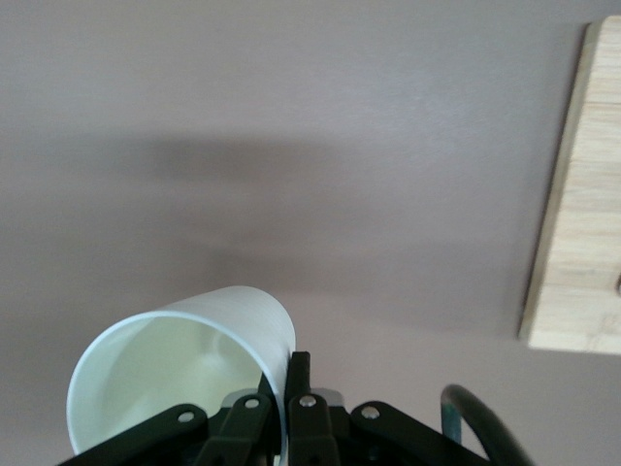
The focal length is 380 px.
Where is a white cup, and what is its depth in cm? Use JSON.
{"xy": [197, 349], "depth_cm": 21.2}
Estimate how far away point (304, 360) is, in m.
0.151
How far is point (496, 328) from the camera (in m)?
0.307
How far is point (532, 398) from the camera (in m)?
0.322
